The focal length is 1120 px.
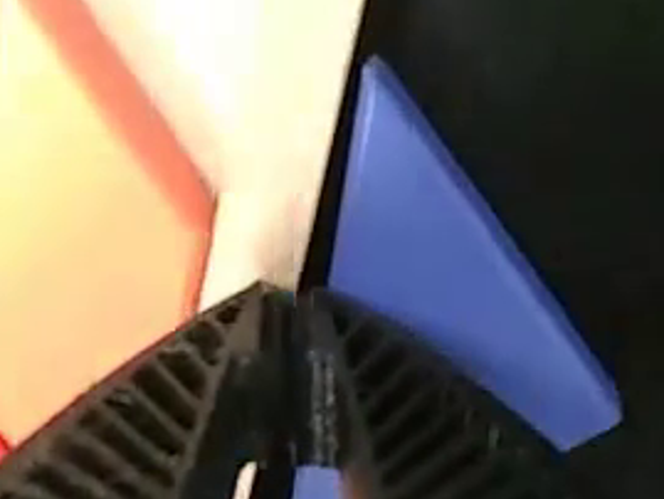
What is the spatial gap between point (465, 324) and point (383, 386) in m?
0.016

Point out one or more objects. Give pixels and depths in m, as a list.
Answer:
- dark blue triangle (435, 270): 0.122 m

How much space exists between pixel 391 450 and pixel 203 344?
2.3 cm

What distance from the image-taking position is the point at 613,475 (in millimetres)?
137

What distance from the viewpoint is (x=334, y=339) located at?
0.116m

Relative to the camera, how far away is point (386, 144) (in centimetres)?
11.6

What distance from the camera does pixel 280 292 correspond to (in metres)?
0.122

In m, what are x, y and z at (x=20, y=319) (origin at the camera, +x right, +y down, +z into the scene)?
(-0.034, 0.008, 0.125)

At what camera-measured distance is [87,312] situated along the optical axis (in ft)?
0.405

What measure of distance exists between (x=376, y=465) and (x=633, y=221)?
0.042m

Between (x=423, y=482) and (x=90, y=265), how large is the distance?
0.044 meters

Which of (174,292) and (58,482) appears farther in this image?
(174,292)

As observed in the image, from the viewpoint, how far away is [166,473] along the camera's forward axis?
0.100 metres

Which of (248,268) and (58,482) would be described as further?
(248,268)

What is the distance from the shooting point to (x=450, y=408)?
10.8cm

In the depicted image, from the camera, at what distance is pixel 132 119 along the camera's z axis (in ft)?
0.378

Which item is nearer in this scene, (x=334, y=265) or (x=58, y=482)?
(x=58, y=482)

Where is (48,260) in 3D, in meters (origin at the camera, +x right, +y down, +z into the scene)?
(-0.030, 0.001, 0.121)
